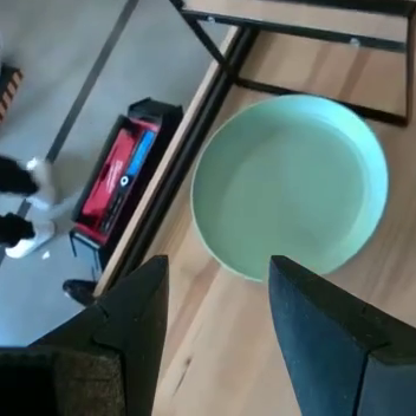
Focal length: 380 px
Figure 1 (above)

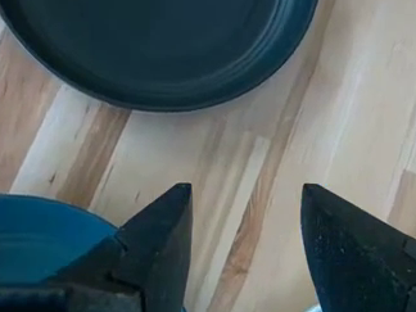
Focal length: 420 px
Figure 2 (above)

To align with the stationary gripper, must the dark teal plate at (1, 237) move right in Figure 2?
yes
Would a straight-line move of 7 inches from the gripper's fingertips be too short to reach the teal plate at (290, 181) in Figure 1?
yes
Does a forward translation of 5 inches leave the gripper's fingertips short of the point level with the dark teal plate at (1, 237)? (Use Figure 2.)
no
